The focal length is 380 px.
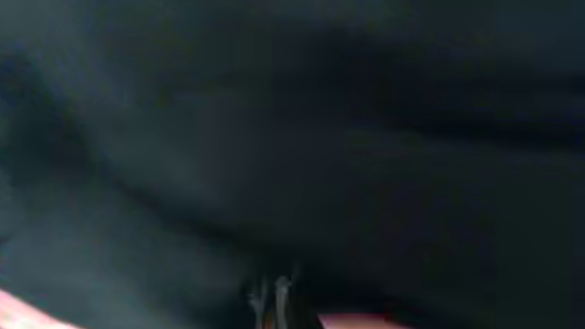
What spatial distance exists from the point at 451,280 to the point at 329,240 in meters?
0.033

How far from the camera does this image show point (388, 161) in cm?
10.3

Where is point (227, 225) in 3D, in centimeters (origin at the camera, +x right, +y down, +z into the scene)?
(-1.9, 1.8, 11.2)

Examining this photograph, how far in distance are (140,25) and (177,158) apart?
0.140 feet

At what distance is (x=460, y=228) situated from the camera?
100mm

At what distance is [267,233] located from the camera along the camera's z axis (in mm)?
109

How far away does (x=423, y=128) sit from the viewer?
102 millimetres

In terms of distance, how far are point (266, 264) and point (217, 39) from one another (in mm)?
67

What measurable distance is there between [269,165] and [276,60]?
2.9 centimetres

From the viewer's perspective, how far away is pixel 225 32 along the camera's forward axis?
108 millimetres

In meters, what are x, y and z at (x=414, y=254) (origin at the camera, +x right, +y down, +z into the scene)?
(0.032, 0.024, 0.103)

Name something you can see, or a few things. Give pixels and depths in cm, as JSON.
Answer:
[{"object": "black garment", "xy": [307, 110], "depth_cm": 10.6}]

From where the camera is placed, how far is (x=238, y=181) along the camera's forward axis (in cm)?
11.0

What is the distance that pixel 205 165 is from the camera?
0.366 ft

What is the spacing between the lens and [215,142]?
4.35 inches
